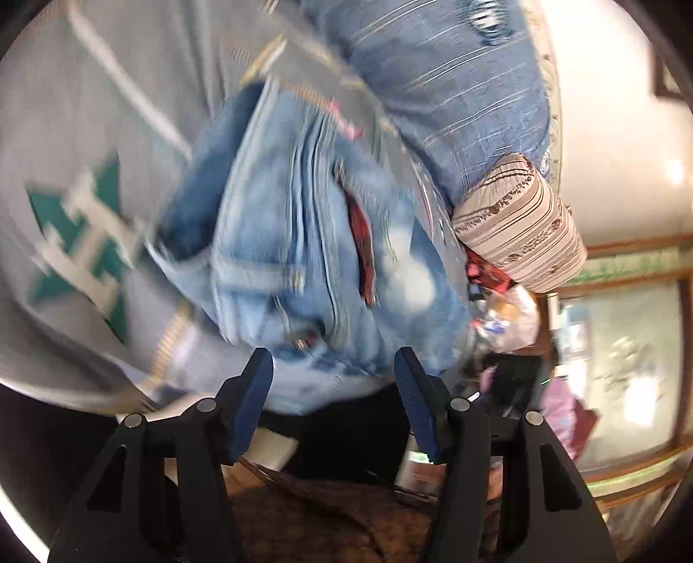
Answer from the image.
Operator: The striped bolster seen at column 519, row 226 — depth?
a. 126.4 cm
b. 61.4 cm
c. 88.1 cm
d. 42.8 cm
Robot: b
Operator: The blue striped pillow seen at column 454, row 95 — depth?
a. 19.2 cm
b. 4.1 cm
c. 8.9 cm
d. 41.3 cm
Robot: d
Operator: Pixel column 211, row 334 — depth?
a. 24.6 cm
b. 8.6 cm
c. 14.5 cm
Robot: c
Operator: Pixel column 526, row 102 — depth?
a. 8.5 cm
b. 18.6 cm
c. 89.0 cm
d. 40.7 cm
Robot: d
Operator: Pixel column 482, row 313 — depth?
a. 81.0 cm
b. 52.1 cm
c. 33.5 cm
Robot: a
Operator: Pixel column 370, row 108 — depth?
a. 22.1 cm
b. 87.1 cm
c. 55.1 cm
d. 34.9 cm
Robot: d
